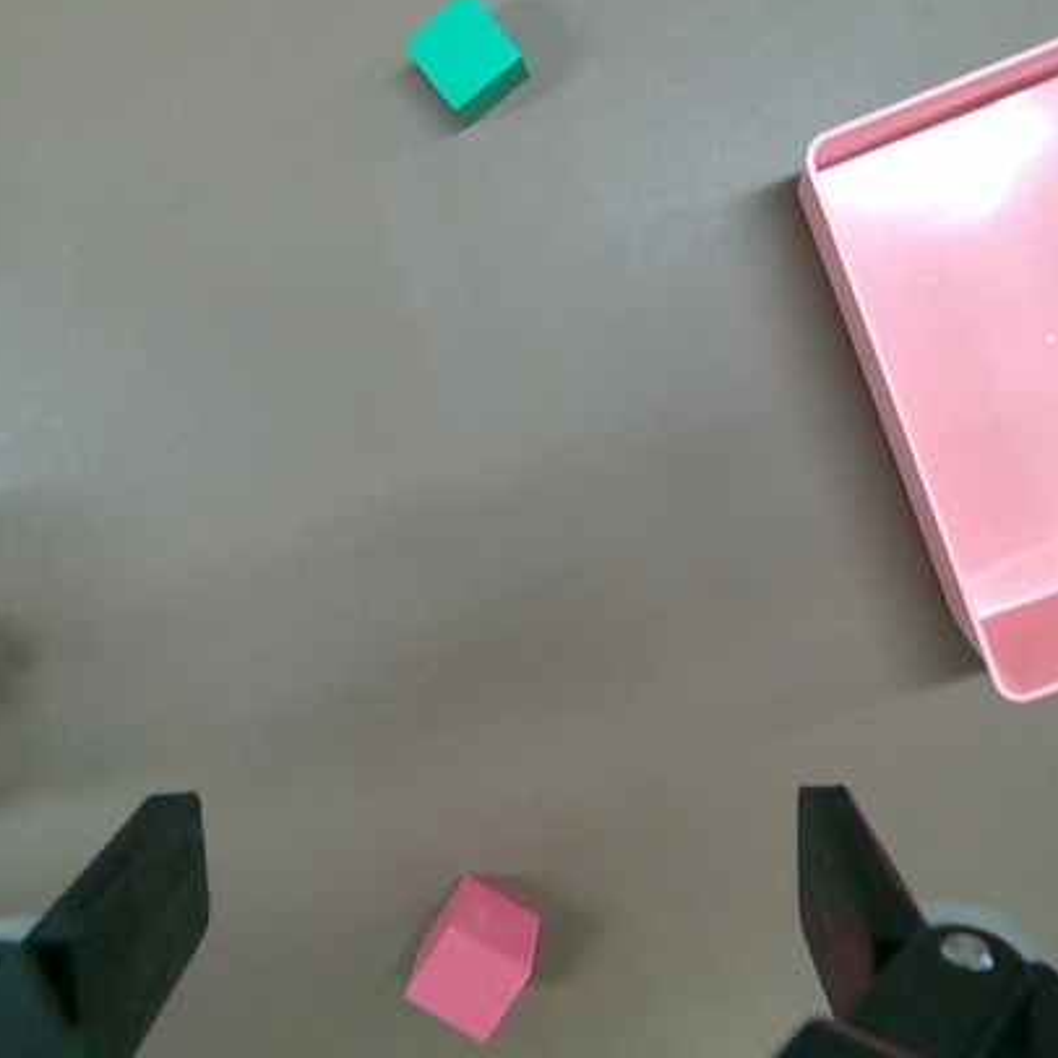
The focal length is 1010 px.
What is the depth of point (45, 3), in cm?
62.5
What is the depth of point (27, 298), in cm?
65.1
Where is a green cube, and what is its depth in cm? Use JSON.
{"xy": [467, 53], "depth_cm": 56.4}
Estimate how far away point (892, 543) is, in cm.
63.2
